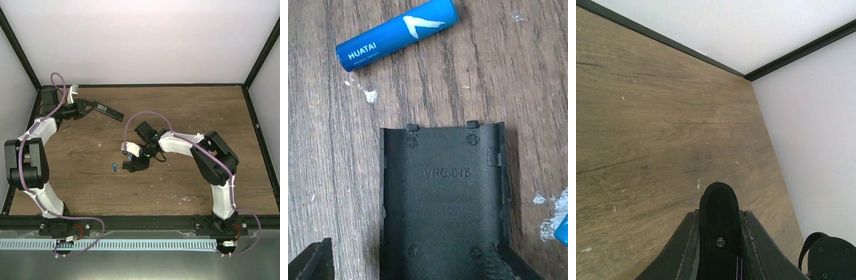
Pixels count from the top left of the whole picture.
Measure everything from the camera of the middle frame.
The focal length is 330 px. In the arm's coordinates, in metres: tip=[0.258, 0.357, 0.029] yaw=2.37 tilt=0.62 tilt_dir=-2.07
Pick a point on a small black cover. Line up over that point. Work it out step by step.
Small black cover: pixel (440, 228)
Where the gripper would land: (428, 256)
Gap right in the image: about 0.004 m
Gap up in the image: about 0.008 m
Image right, in the arm's axes = (cos(yaw), sin(yaw)) = (cos(2.37), sin(2.37)) = (-0.717, 0.697)
Image up, in the arm's axes = (-sin(yaw), cos(yaw)) = (-0.697, -0.717)
Move = gap right * image right + gap up * image up = 0.004 * (-0.717, 0.697) + 0.008 * (-0.697, -0.717) = (-0.008, -0.003) m
Goal = tip + move = (0.258, 0.357) + (-0.008, -0.003) = (0.250, 0.354) m
Distance to move = sqrt((-0.008)^2 + (-0.003)^2) = 0.009 m
Already lined up (within 0.02 m)? 0.009 < 0.02, so yes
